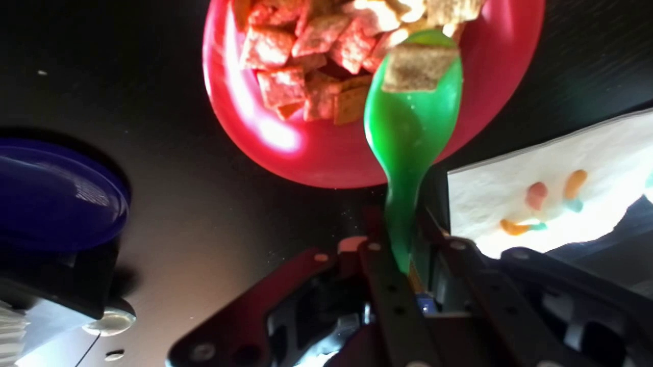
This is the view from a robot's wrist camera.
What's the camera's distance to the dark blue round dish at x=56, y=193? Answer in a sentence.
The dark blue round dish at x=56, y=193 lies at roughly 8.3in from the camera.
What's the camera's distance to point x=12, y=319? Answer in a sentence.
Point x=12, y=319 lies at roughly 8.4in from the camera.
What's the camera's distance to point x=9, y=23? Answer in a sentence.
Point x=9, y=23 lies at roughly 5.8in from the camera.
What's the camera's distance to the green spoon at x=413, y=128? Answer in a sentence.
The green spoon at x=413, y=128 lies at roughly 5.2in from the camera.
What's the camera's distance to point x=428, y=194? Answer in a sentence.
Point x=428, y=194 lies at roughly 11.0in from the camera.
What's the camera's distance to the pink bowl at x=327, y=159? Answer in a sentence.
The pink bowl at x=327, y=159 lies at roughly 8.0in from the camera.
